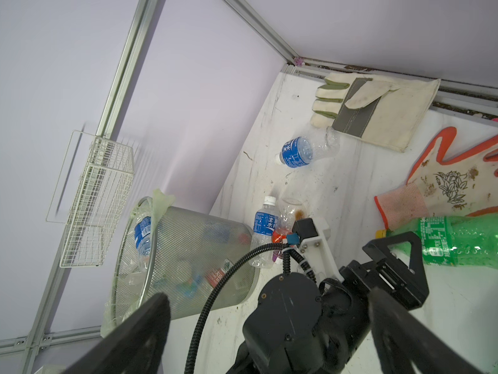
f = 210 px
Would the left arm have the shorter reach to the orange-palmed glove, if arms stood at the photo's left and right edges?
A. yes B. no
B
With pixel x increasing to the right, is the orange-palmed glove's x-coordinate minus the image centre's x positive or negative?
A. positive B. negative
A
